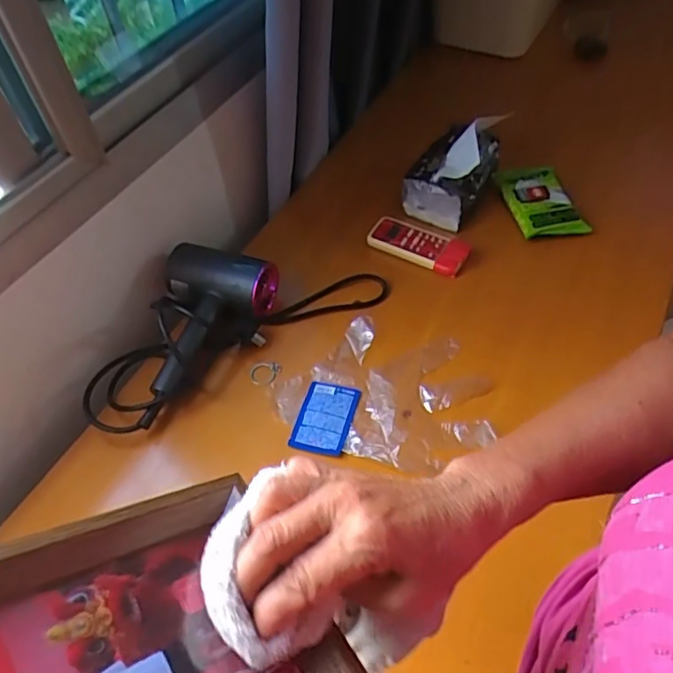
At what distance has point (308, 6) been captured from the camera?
68.6 centimetres

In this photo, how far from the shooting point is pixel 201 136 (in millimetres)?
736

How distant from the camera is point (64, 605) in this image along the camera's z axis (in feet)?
0.834

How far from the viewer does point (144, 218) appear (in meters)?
0.767

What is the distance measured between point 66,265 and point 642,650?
2.267 ft

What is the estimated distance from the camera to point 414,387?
66.2cm

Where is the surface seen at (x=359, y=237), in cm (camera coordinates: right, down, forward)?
(3.3, -14.2, 82.7)

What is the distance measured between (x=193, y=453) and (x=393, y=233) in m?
0.387

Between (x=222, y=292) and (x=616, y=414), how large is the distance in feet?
1.559

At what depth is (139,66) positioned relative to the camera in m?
0.896

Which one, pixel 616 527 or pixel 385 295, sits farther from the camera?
pixel 385 295

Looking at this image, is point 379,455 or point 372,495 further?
point 379,455

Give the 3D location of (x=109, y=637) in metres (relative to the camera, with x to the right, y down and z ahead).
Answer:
(-0.100, 0.133, 0.253)

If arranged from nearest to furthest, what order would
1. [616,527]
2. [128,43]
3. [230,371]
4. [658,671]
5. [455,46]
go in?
[658,671] < [616,527] < [230,371] < [128,43] < [455,46]

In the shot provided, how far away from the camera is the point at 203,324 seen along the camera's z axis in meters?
0.629

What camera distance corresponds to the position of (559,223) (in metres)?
0.769

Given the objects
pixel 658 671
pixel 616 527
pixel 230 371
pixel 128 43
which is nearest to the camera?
pixel 658 671

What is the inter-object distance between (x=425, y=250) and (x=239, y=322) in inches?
10.48

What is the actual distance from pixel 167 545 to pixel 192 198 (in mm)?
592

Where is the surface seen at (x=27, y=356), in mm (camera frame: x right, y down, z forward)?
(-369, 24, 686)

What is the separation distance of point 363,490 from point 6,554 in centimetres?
15.9

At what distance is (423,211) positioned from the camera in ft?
2.623

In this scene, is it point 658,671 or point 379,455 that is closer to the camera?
point 658,671
